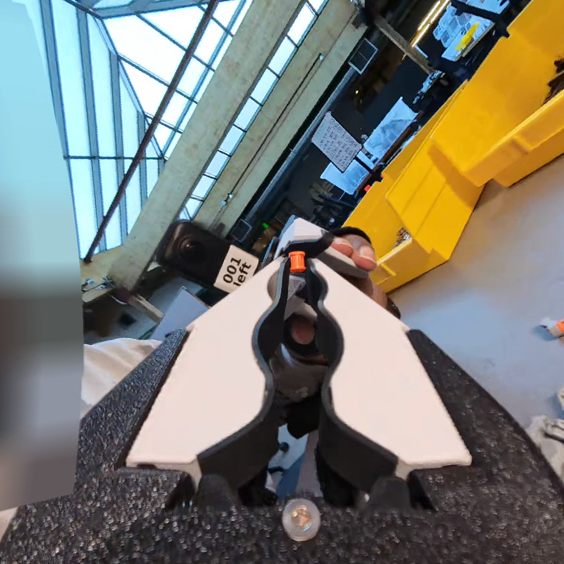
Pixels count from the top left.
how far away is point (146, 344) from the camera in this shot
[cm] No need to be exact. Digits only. 44
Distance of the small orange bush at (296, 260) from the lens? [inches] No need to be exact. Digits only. 6
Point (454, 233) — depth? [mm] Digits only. 388
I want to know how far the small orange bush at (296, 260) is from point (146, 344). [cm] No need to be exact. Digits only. 36
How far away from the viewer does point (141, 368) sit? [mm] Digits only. 85
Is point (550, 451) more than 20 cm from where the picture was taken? no
